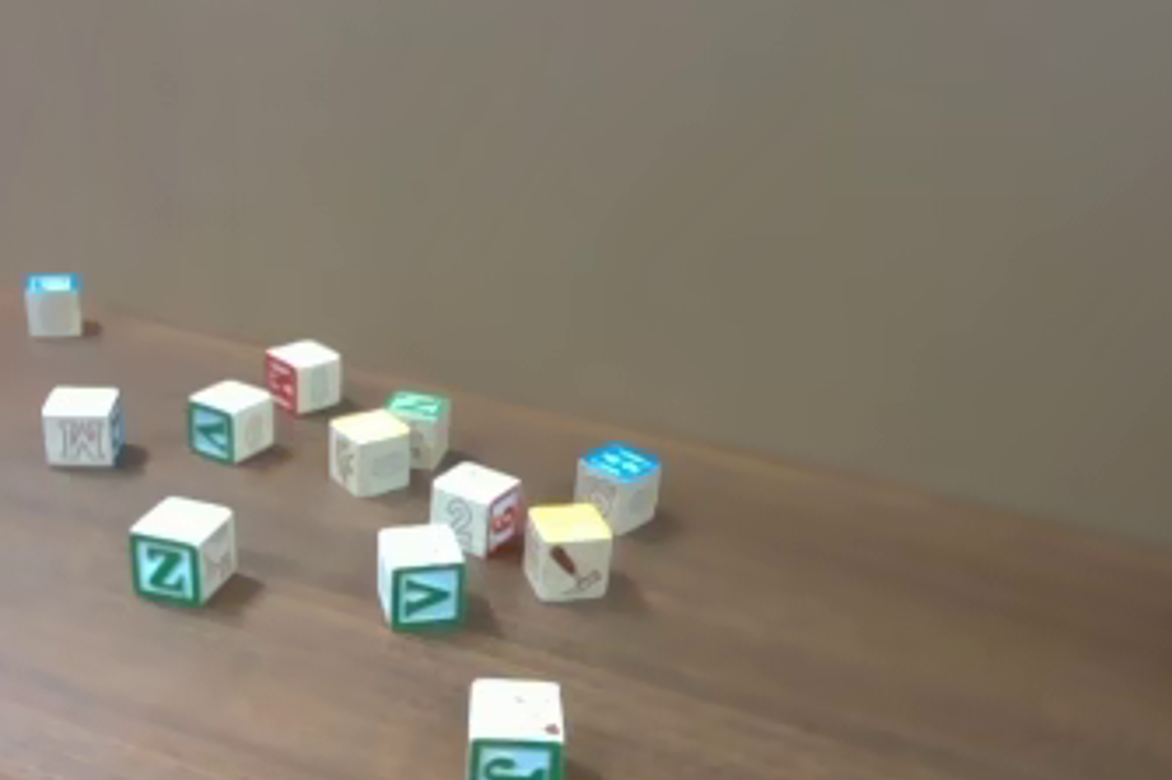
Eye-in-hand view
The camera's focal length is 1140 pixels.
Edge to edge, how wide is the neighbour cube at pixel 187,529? 4 centimeters.
